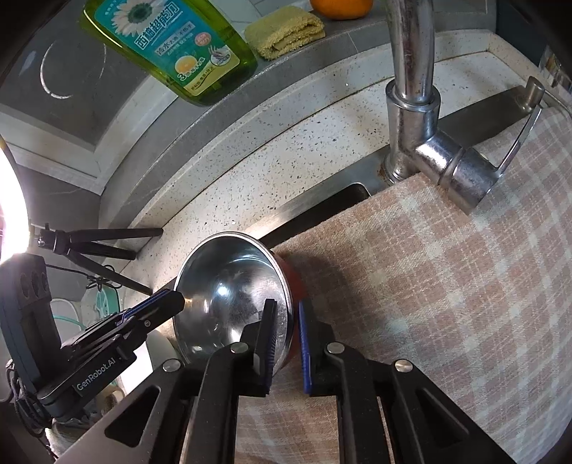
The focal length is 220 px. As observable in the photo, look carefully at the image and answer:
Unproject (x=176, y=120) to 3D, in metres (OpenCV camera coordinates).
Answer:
(-0.142, -0.163, 0.224)

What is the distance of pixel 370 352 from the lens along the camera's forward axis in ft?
0.465

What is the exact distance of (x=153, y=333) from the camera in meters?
0.190

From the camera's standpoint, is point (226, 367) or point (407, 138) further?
point (407, 138)

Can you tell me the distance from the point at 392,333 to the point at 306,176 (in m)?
0.173

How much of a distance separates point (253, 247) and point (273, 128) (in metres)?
0.174

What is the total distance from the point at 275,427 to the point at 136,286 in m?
0.279

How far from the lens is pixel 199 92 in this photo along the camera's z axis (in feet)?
0.555

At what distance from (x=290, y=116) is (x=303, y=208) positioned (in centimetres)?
11.9

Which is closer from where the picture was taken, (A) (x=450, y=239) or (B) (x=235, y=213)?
(A) (x=450, y=239)

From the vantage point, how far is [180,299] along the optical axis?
0.159m

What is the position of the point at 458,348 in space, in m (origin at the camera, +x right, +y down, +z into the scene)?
(0.125, 0.074, 0.113)

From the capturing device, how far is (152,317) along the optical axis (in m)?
0.134

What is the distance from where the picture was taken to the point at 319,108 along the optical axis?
23.0 cm

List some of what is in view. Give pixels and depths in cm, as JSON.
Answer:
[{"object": "tap", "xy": [411, 124], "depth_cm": 10.6}]

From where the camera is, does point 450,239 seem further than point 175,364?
Yes

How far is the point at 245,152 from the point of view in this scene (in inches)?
10.23

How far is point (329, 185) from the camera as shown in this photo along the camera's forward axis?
212 millimetres
